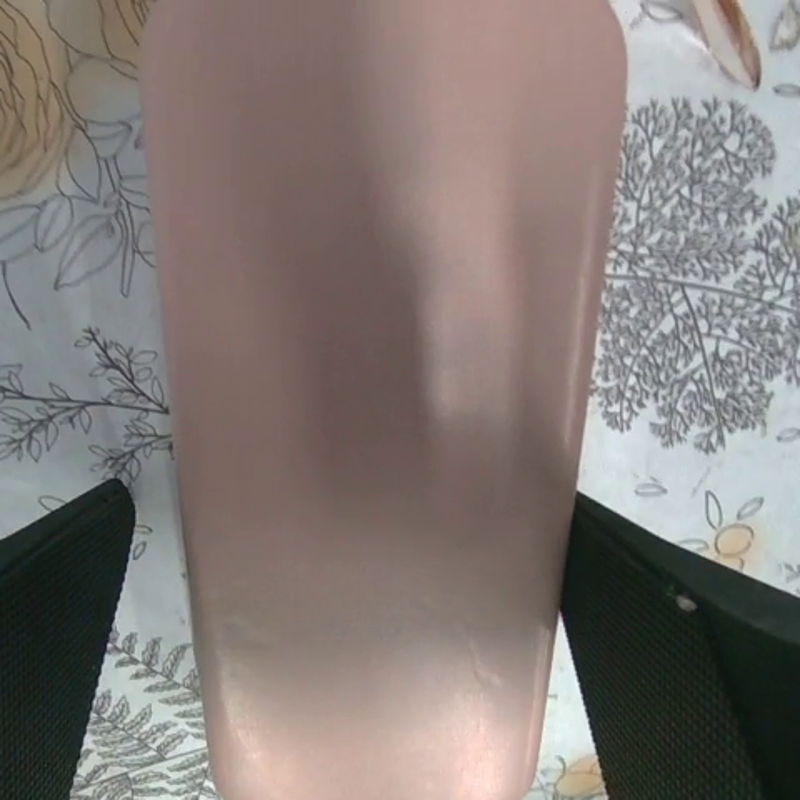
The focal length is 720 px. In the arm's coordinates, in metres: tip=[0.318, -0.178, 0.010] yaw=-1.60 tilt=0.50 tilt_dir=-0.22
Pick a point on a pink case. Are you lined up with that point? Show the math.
Pink case: pixel (384, 134)
Where the gripper would land: (339, 497)
Offset right in the picture ≈ 0.005 m
Offset up in the picture ≈ 0.071 m
Picture right, in the arm's axes = (cos(yaw), sin(yaw)) = (cos(-1.60), sin(-1.60)) = (-0.029, -1.000)
Picture up, in the arm's axes = (-sin(yaw), cos(yaw)) = (1.000, -0.029)
Move = offset right * picture right + offset up * picture up = 0.005 * (-0.029, -1.000) + 0.071 * (1.000, -0.029) = (0.071, -0.007) m
New position = tip + move = (0.318, -0.178) + (0.071, -0.007) = (0.389, -0.185) m
Length of the move = sqrt(0.071^2 + (-0.007)^2) = 0.071 m
Lined up (within 0.02 m)? 0.071 >= 0.02, so no
